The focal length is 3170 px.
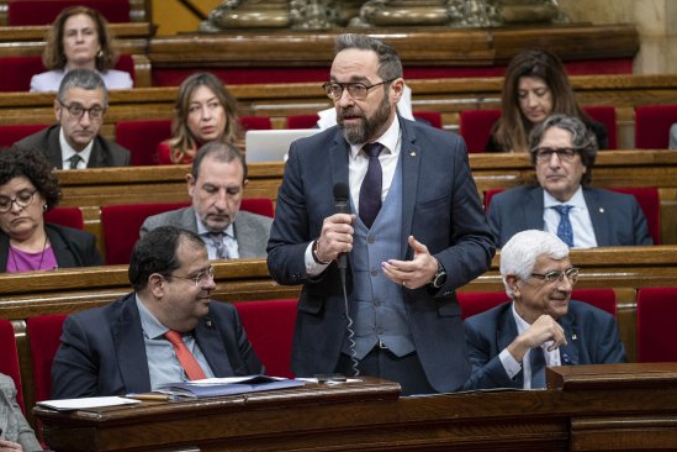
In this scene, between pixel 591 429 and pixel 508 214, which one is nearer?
pixel 591 429

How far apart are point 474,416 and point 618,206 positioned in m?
3.81

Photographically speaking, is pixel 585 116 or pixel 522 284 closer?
pixel 522 284

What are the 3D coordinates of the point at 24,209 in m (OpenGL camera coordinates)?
(-0.78, 0.04, -7.84)

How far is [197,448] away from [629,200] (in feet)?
13.8

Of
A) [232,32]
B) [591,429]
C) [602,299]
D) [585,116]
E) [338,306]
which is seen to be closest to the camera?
[591,429]

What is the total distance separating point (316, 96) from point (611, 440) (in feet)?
21.4

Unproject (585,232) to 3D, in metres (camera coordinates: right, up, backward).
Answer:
(0.66, -0.02, -8.41)

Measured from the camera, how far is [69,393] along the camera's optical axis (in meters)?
5.96

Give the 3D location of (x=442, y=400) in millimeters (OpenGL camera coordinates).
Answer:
(153, -258, -4684)

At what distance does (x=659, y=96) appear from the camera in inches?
442

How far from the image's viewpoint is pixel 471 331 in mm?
6504

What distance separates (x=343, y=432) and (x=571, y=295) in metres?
2.48

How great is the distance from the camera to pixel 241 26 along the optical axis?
13156 millimetres

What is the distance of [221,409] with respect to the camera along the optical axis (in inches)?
174

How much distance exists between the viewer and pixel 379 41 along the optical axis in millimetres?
5707

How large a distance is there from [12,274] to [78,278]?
0.14 meters

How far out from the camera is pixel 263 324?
682cm

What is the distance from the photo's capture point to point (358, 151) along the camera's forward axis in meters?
5.75

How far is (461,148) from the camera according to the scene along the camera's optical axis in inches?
228

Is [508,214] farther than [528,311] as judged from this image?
Yes

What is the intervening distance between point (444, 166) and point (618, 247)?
5.34 feet

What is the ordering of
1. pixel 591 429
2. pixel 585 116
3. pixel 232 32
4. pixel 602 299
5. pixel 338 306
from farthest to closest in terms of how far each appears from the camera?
1. pixel 232 32
2. pixel 585 116
3. pixel 602 299
4. pixel 338 306
5. pixel 591 429
